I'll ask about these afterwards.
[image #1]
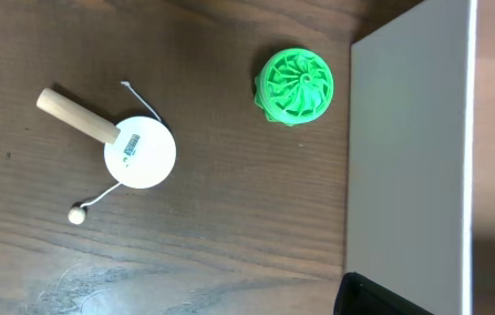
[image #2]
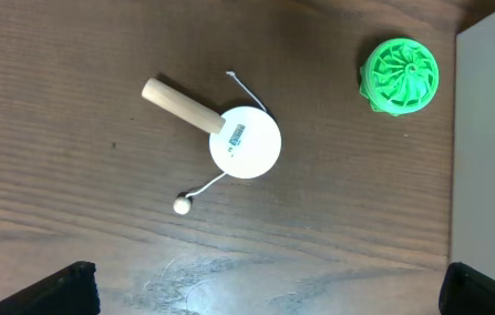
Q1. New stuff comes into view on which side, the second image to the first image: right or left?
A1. right

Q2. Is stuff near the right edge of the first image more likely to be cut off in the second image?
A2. yes

